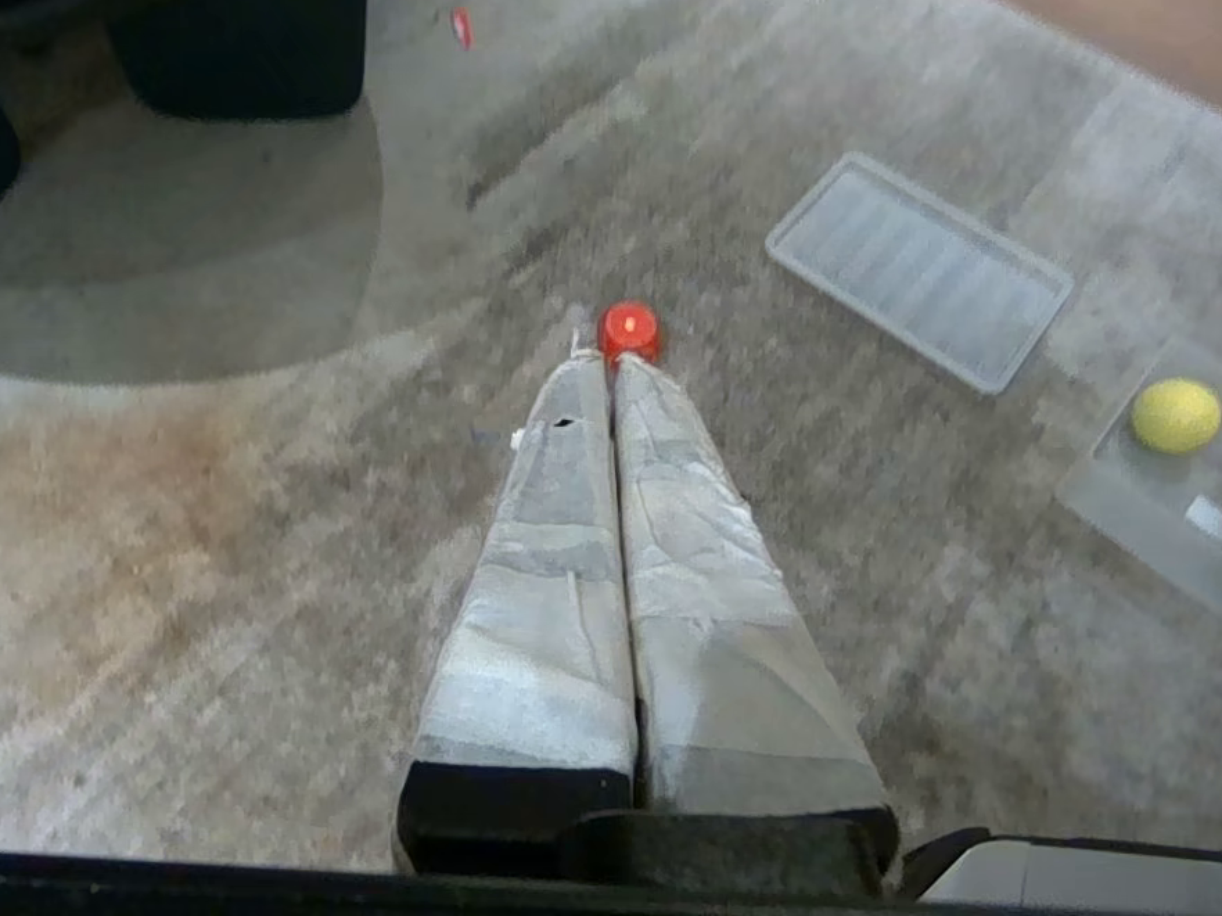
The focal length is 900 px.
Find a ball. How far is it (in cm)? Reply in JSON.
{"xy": [1176, 412], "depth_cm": 78.2}
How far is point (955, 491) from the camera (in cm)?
79.9
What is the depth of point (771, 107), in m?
1.02
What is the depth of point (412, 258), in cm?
90.1
